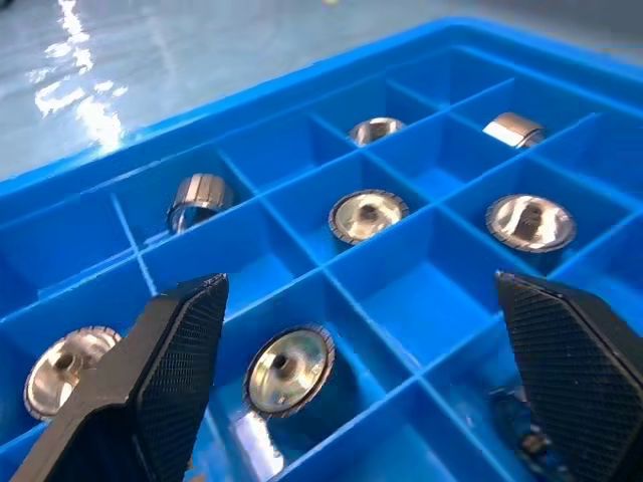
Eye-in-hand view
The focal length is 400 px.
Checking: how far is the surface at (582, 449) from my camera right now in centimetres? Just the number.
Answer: 7.0
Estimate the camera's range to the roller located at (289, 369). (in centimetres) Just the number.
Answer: 13.4
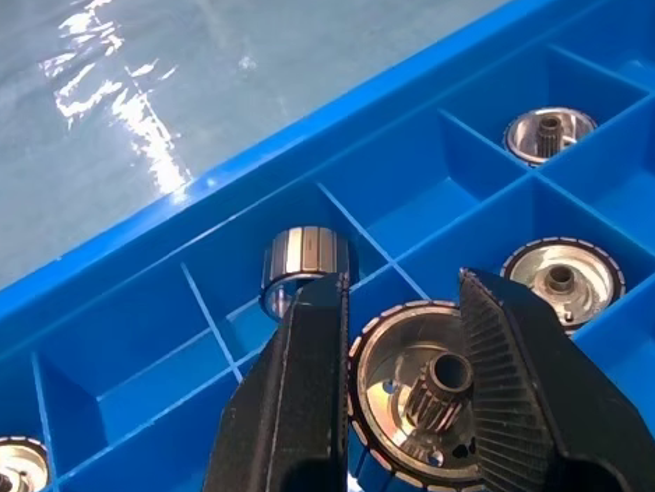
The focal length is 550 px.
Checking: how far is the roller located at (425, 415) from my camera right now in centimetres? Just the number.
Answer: 10.1
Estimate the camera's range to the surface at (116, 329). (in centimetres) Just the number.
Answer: 18.8
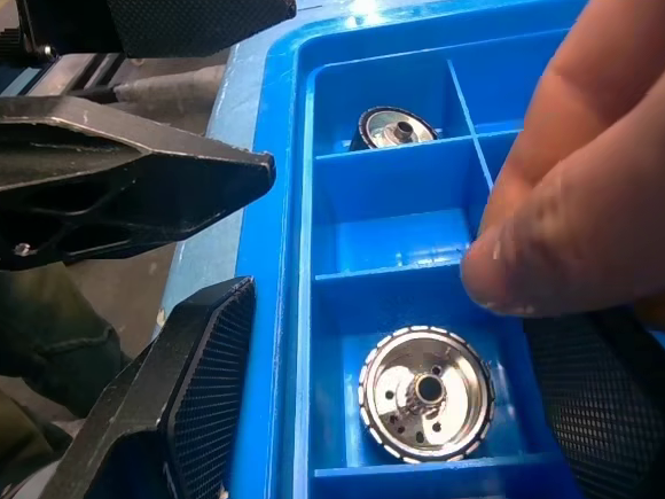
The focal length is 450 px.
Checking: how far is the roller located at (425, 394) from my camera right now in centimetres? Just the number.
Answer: 12.7
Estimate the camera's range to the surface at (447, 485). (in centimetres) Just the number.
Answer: 10.4
